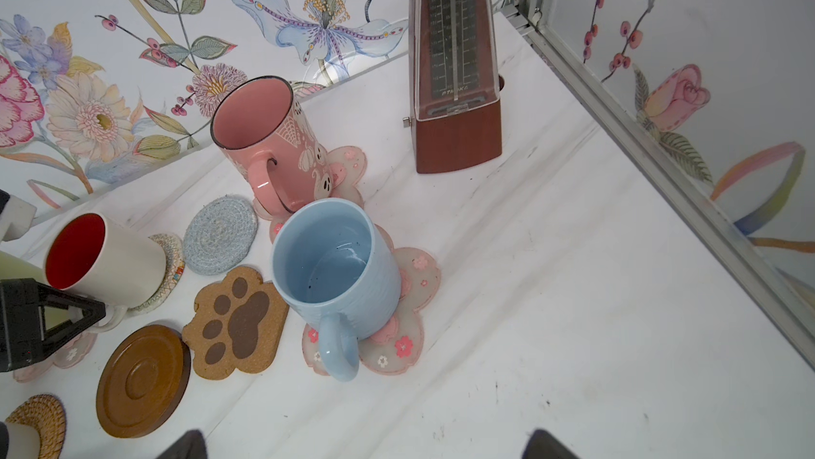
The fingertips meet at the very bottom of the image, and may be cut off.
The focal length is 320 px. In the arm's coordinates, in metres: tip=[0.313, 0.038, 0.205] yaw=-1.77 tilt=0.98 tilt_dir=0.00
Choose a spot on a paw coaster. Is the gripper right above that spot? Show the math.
Paw coaster: pixel (231, 334)
Going straight down, the gripper lands at: (424, 446)
Offset right in the picture ≈ -0.193 m
Offset up in the picture ≈ 0.099 m
Picture right, in the arm's axes = (cos(yaw), sin(yaw)) = (cos(-1.77), sin(-1.77)) = (-0.198, -0.980)
Picture up, in the arm's axes = (-sin(yaw), cos(yaw)) = (0.980, -0.198)
Move = offset right · picture right + offset up · picture up = -0.193 · (-0.198, -0.980) + 0.099 · (0.980, -0.198) = (0.135, 0.170) m
Target = tip + move = (0.313, 0.038) + (0.135, 0.170) = (0.448, 0.208) m
Distance to move = √(0.135² + 0.170²) = 0.217 m
Lined up (within 0.02 m)? 0.217 ≥ 0.02, so no
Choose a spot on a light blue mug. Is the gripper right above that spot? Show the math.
Light blue mug: pixel (334, 266)
Going straight down, the gripper lands at: (424, 446)
Offset right in the picture ≈ -0.079 m
Offset up in the picture ≈ 0.158 m
Picture right, in the arm's axes = (cos(yaw), sin(yaw)) = (cos(-1.77), sin(-1.77)) = (-0.198, -0.980)
Picture up, in the arm's axes = (-sin(yaw), cos(yaw)) = (0.980, -0.198)
Move = offset right · picture right + offset up · picture up = -0.079 · (-0.198, -0.980) + 0.158 · (0.980, -0.198) = (0.170, 0.046) m
Target = tip + move = (0.313, 0.038) + (0.170, 0.046) = (0.483, 0.084) m
Distance to move = √(0.170² + 0.046²) = 0.176 m
Lined up (within 0.02 m)? 0.176 ≥ 0.02, so no
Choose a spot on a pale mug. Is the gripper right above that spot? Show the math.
Pale mug: pixel (103, 262)
Going straight down, the gripper lands at: (424, 446)
Offset right in the picture ≈ -0.302 m
Offset up in the picture ≈ 0.156 m
Picture right, in the arm's axes = (cos(yaw), sin(yaw)) = (cos(-1.77), sin(-1.77)) = (-0.198, -0.980)
Picture up, in the arm's axes = (-sin(yaw), cos(yaw)) = (0.980, -0.198)
Move = offset right · picture right + offset up · picture up = -0.302 · (-0.198, -0.980) + 0.156 · (0.980, -0.198) = (0.213, 0.265) m
Target = tip + move = (0.313, 0.038) + (0.213, 0.265) = (0.526, 0.303) m
Distance to move = √(0.213² + 0.265²) = 0.340 m
Lined up (within 0.02 m)? 0.340 ≥ 0.02, so no
